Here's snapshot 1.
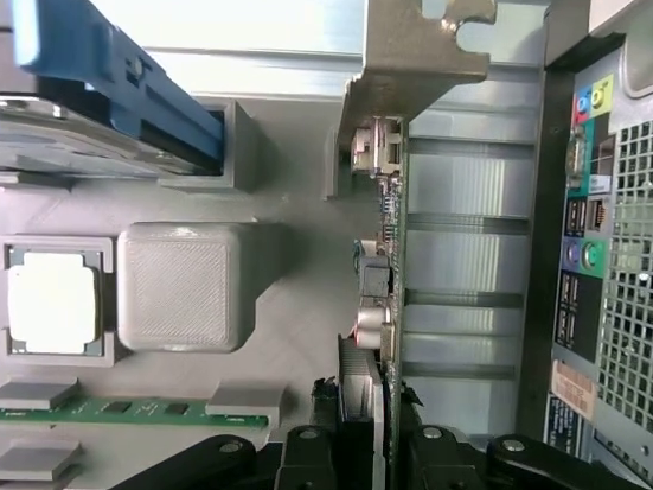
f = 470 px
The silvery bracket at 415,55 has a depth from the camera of 8.7 cm.
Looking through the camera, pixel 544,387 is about 23.1 cm away.
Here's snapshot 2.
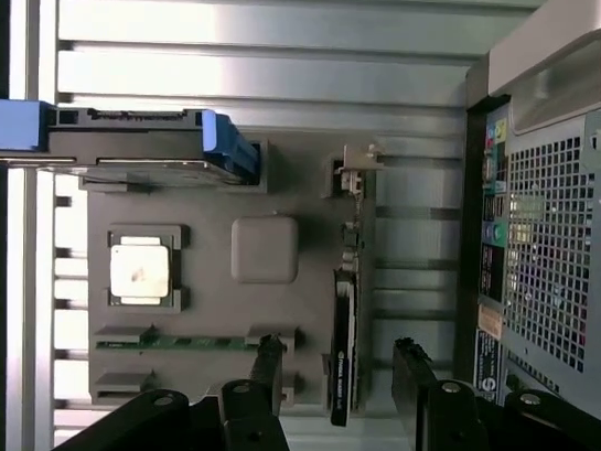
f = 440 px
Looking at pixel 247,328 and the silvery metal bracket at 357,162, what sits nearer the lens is the silvery metal bracket at 357,162.
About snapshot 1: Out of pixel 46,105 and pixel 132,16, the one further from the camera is pixel 132,16.
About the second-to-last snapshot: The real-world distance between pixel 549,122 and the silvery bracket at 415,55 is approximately 16.6 cm.
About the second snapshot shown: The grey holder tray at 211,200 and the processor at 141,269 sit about 7.1 cm from each other.
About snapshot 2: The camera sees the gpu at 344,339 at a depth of 25.7 cm.
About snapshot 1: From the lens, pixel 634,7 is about 16.2 cm away.
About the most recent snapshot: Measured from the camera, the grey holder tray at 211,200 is 33.0 cm away.
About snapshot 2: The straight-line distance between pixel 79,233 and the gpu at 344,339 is 22.4 cm.
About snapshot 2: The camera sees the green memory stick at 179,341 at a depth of 32.4 cm.
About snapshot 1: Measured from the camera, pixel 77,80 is 9.2 cm away.
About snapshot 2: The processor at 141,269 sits 31.9 cm from the camera.
